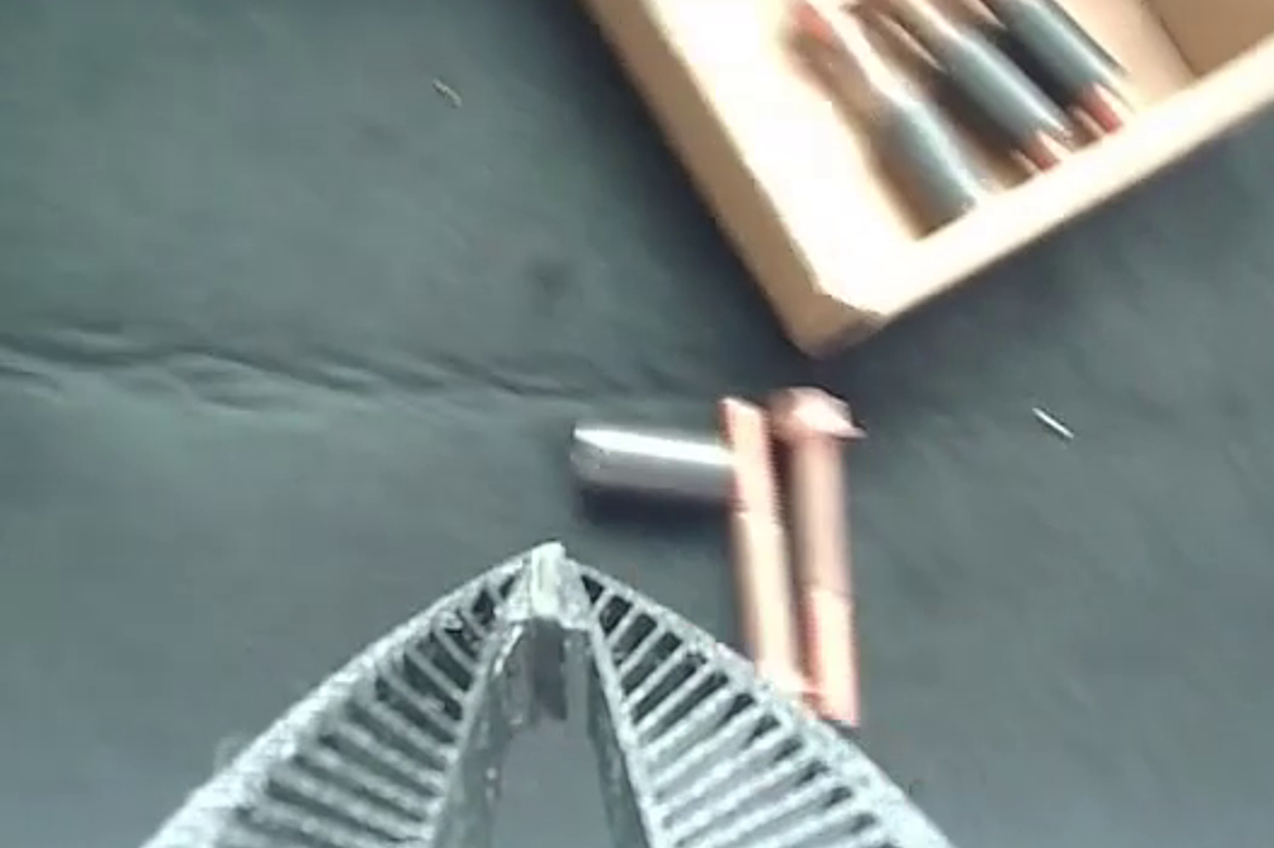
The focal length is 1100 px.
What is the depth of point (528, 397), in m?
0.256
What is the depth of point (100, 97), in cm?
25.1
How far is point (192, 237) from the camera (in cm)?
24.8
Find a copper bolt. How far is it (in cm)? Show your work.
Position in the image: (813, 424)
Opposite edges: (810, 389), (858, 722)
Size in the image = sqrt((858 - 810)**2 + (722 - 389)**2) = 336 px
Real size ~ 7.9 cm
Distance = focal length * real size / size in the image = 1100 * 7.9 / 336 = 25.9 cm
